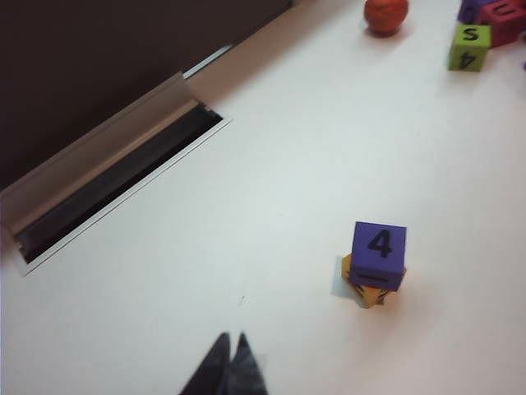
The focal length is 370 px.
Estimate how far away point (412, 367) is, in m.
0.398
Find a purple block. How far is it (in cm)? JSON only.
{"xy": [379, 244], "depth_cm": 37.2}
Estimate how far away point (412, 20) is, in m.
0.717
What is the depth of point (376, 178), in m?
0.535
